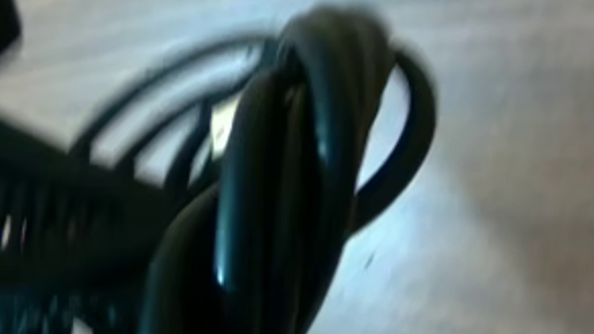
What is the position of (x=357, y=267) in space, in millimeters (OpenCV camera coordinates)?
(27, 48, 322)

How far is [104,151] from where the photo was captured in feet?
1.42

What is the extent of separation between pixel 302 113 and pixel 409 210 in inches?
8.68

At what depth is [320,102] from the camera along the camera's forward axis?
0.10 metres

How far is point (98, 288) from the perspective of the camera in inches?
5.52

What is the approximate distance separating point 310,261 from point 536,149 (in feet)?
0.70

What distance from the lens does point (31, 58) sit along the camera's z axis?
1.711 ft

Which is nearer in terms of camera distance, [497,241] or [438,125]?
[497,241]

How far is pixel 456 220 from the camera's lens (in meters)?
0.30

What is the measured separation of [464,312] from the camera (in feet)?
0.95

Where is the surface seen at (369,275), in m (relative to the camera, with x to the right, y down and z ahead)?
(0.033, 0.051, 0.318)

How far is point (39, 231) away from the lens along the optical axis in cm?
13.8

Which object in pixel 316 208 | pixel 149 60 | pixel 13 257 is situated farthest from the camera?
pixel 149 60

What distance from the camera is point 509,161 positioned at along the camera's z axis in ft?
0.94

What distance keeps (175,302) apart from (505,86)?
24.3cm

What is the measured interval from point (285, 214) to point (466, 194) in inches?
8.65

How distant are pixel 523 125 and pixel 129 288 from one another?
0.20 meters

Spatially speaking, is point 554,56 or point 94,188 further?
point 554,56

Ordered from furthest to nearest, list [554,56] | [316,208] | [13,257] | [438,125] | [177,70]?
1. [177,70]
2. [438,125]
3. [554,56]
4. [13,257]
5. [316,208]

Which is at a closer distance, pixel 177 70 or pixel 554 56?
pixel 554 56

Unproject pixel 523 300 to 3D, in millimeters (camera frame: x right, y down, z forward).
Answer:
(89, 53, 277)

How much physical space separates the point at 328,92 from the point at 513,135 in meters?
0.21

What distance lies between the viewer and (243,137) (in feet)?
0.29
